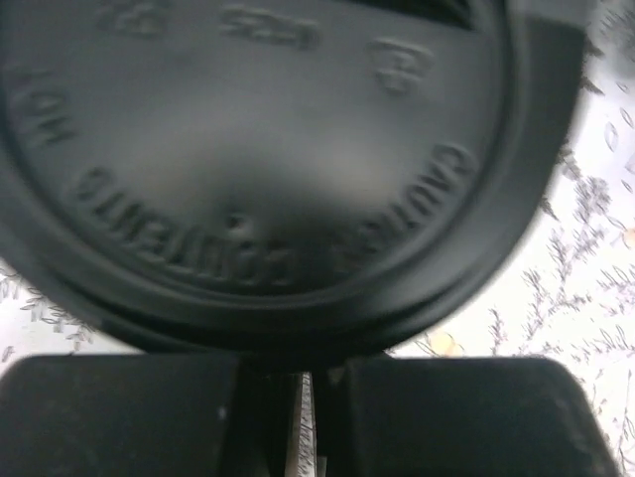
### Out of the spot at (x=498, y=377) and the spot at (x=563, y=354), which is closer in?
spot at (x=498, y=377)

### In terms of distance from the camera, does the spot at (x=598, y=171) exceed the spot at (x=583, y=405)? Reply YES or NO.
YES

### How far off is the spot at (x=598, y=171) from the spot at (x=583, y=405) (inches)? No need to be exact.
8

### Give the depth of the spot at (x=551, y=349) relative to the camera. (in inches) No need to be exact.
7

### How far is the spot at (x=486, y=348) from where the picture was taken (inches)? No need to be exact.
7

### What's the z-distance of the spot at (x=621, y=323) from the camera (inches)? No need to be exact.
7

